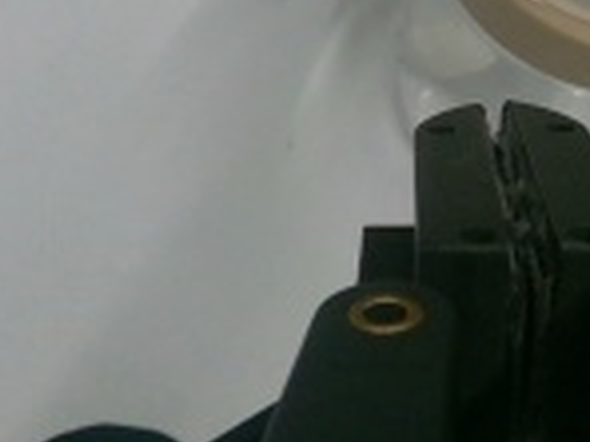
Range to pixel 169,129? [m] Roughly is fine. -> It's about 0.26 m away.
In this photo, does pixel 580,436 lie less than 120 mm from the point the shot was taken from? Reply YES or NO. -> YES
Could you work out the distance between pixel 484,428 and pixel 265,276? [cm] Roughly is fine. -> Close to 16 cm.
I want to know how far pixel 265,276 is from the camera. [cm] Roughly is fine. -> It's roughly 24 cm from the lens.
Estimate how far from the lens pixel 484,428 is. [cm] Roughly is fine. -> I'd estimate 8 cm.
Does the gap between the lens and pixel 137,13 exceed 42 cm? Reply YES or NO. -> NO
